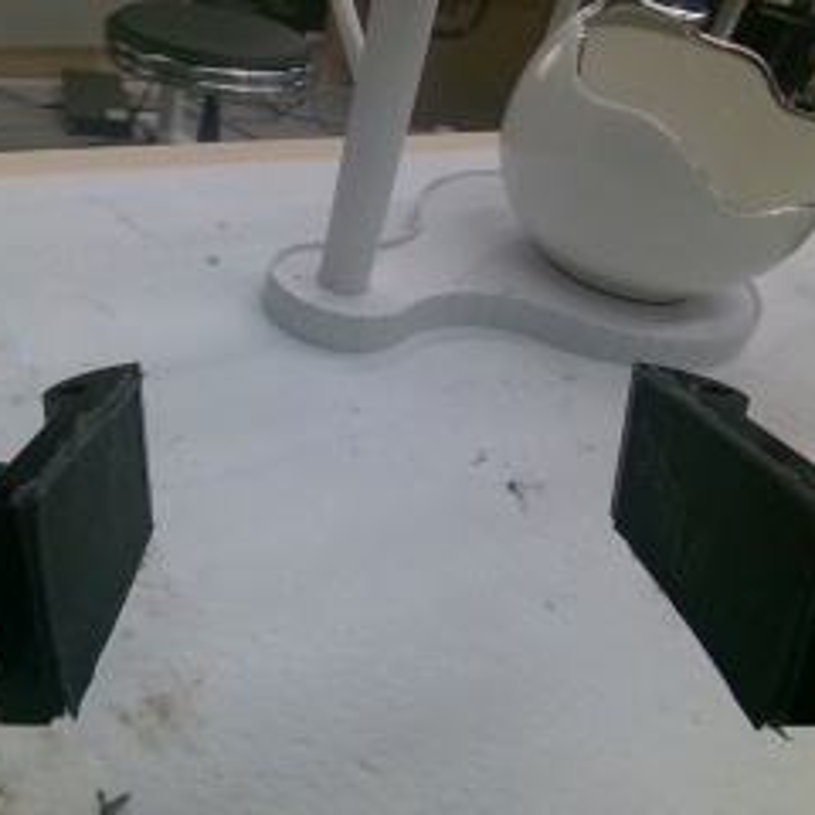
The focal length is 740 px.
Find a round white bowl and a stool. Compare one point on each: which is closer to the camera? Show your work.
Round white bowl: at (670, 171), depth ≈ 26.2 cm
Stool: at (215, 52), depth ≈ 100.0 cm
Depths: 26.2 < 100.0
Closer to the camera: round white bowl
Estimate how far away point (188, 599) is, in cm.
17.7
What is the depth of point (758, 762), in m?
0.171
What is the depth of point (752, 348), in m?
0.339
